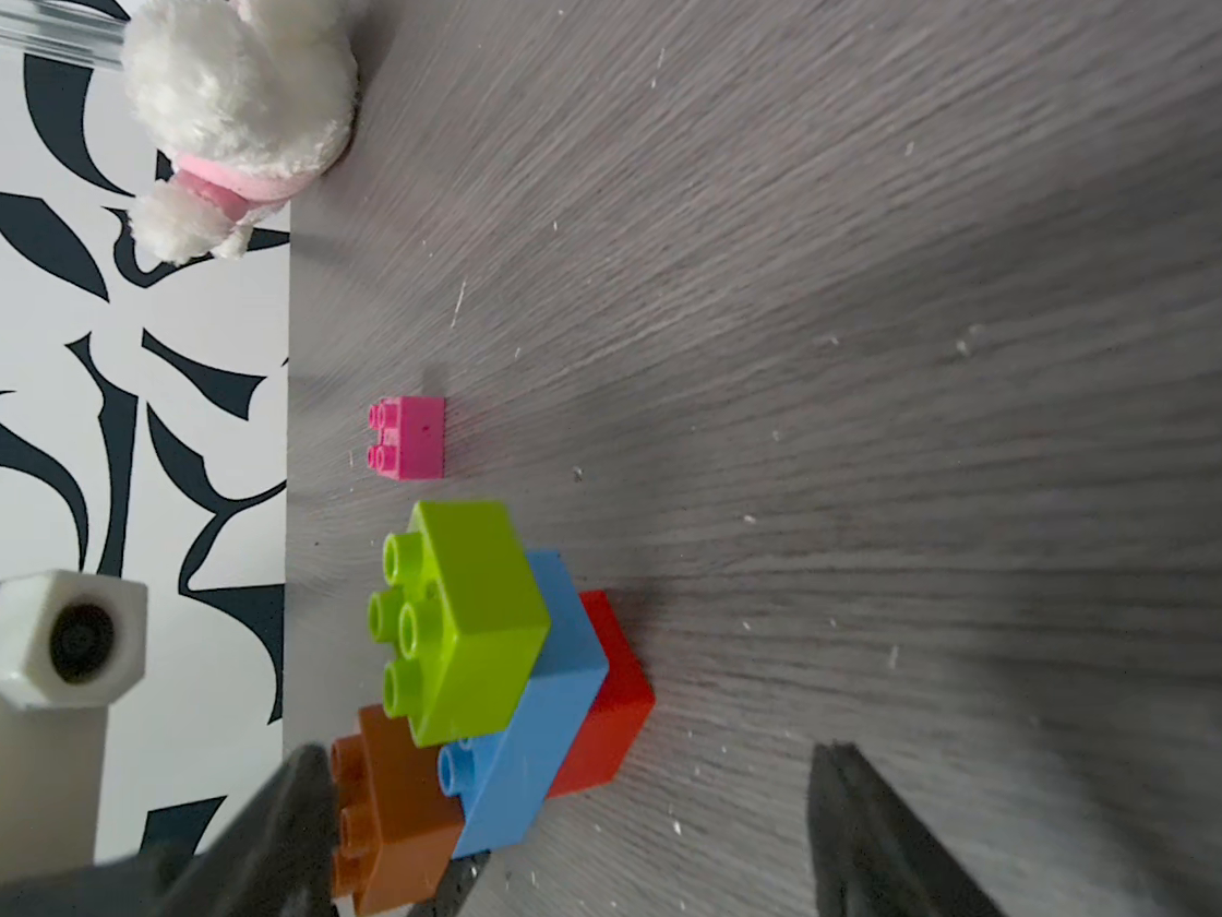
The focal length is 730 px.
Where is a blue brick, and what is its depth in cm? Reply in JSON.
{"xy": [492, 772], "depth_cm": 15.2}
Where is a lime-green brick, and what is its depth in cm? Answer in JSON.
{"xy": [456, 612], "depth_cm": 12.9}
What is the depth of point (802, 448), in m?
0.134
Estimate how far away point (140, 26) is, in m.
0.328
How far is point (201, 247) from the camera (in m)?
0.466
